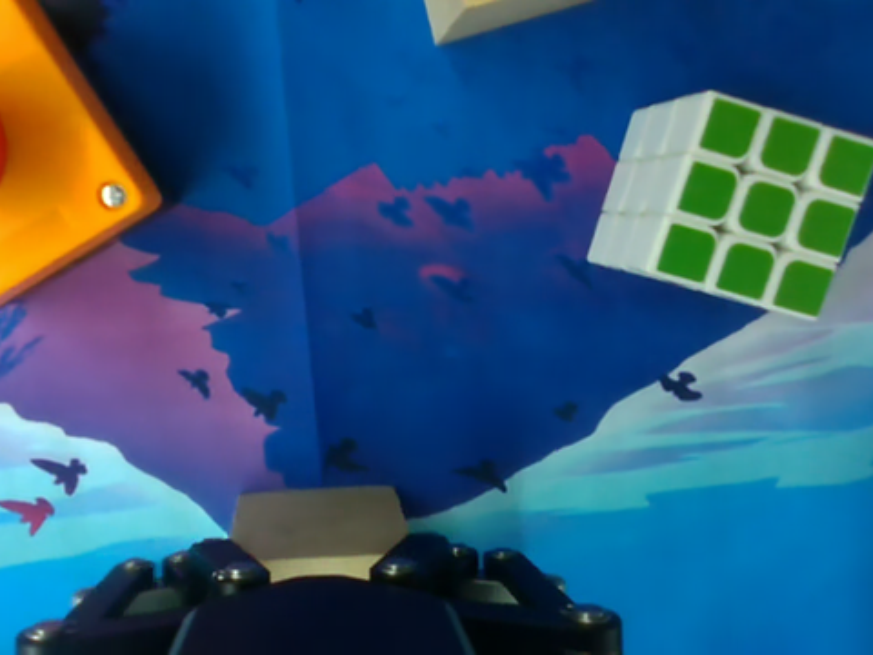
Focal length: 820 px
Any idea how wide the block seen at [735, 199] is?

~0.074 m

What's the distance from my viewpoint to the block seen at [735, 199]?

~0.240 m

